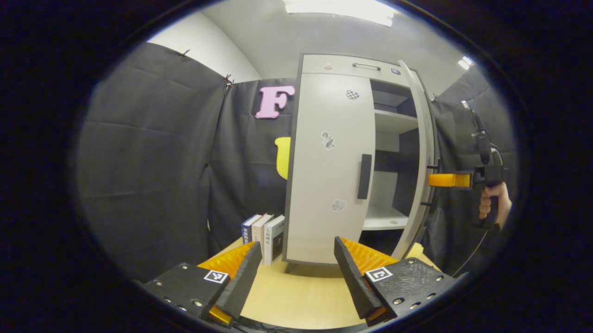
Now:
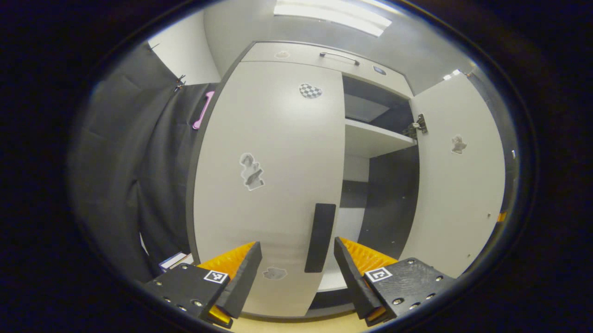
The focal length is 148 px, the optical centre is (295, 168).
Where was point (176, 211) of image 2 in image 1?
[247, 183]
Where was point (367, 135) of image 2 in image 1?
[390, 119]
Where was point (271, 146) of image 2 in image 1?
[336, 127]
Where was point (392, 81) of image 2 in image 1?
[406, 79]
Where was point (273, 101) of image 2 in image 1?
[332, 102]
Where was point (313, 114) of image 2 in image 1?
[356, 109]
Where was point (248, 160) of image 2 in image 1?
[325, 134]
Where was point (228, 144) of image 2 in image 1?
[313, 127]
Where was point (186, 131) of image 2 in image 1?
[250, 120]
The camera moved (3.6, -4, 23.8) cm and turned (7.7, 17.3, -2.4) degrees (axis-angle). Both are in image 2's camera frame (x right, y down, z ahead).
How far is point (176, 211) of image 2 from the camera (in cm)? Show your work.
In image 1: (247, 183)
Lens distortion: too large to triangulate
Depth ≈ 59.5 cm
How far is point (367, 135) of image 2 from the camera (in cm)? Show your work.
In image 1: (390, 119)
Lens distortion: too large to triangulate
Depth ≈ 34.6 cm
